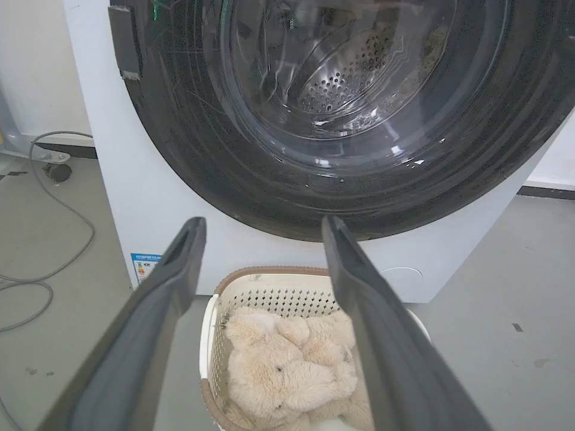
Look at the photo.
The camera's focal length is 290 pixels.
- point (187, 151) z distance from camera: 33.7 cm.
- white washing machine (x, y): (141, 197)
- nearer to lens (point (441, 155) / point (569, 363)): Point (441, 155).
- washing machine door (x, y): (176, 143)
